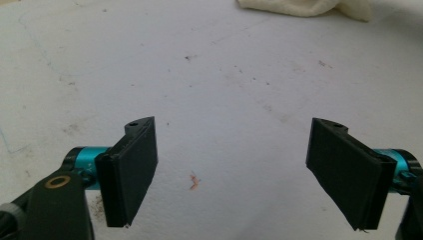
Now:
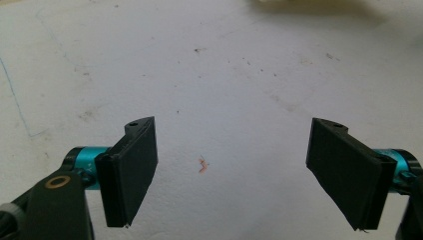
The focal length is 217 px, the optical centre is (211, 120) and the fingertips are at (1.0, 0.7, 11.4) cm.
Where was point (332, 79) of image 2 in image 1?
[325, 87]
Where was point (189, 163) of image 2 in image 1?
[180, 179]
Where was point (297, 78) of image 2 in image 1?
[290, 87]
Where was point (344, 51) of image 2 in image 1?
[337, 58]
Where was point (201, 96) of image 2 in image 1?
[192, 107]
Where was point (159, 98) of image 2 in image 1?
[148, 109]
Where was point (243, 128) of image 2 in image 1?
[236, 141]
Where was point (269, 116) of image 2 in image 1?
[262, 127]
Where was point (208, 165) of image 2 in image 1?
[199, 180]
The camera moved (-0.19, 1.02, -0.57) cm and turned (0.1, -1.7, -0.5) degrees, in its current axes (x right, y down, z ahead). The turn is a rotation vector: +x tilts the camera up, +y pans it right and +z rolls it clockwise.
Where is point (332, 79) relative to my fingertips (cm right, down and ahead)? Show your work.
Same point in image 1: (325, 87)
Lens distortion: small
Corrected for the turn = (325, 87) rotated by (-0.1, 1.7, 0.5) degrees = (334, 88)
Shift in y = 88 - 79 = 9 px, too small to triangulate
Depth by eye: about 21.7 cm
Right of the camera = (x - centre x) * depth / focal length = (332 - 211) * 21.7 / 217 = 12.1 cm
Down from the camera = (y - centre y) * depth / focal length = (79 - 120) * 21.7 / 217 = -4.1 cm
From the fingertips = (right, down, depth) - fingertips = (12.1, -4.1, 21.7) - (1.0, 0.7, 11.4) = (11.1, -4.8, 10.3) cm
If I closed now, would that point be between the fingertips? no
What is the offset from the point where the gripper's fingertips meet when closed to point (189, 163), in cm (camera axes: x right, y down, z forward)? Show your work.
Same point in image 1: (180, 179)
Lens distortion: small
Corrected for the turn = (180, 179) rotated by (-0.1, 1.7, 0.5) degrees = (186, 179)
Shift in y = 179 - 163 = 16 px
Pixels from centre = 179 - 120 = 59 px
Depth = (focal length * move down - pixels from centre * move ahead) / shift = (217 * 1.02 - 59 * (-0.57)) / 16 = (221.34 - (-33.63)) / 16 = 254.97 / 16 = 15.9 cm
Right of the camera = (x - centre x) * depth / focal length = (189 - 211) * 15.9 / 217 = -1.6 cm
Down from the camera = (y - centre y) * depth / focal length = (163 - 120) * 15.9 / 217 = 3.2 cm
From the fingertips = (right, down, depth) - fingertips = (-1.6, 3.2, 15.9) - (1.0, 0.7, 11.4) = (-2.6, 2.5, 4.5) cm
If I closed now, would that point be between the fingertips? no
